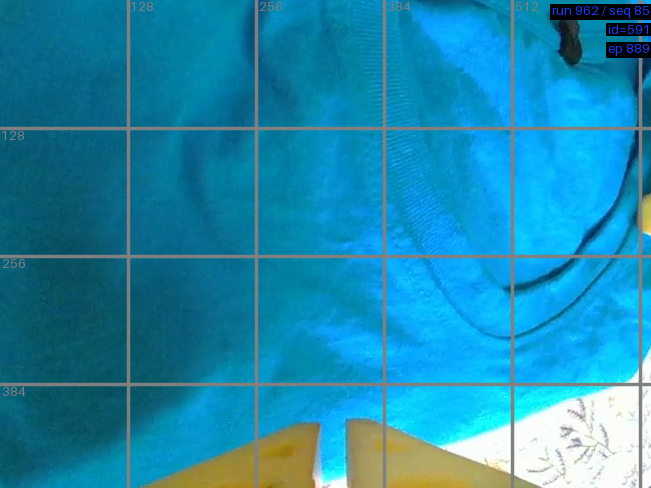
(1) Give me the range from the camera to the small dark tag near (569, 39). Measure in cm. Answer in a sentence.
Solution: The small dark tag near (569, 39) sits 16.8 cm from the camera.
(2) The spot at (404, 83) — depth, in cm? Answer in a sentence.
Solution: Looking through the camera, the spot at (404, 83) is about 13.0 cm away.
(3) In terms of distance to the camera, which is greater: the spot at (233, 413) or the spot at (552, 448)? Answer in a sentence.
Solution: Comparing the spot at (233, 413) with the spot at (552, 448), the object at greater depth is the spot at (552, 448).
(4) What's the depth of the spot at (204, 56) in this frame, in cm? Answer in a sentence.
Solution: The distance between the lens and the spot at (204, 56) is 11.2 cm.
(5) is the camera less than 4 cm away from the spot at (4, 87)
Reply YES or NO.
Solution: NO.
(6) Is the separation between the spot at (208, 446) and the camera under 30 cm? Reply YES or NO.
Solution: YES.
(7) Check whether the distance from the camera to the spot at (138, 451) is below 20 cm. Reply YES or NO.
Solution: YES.
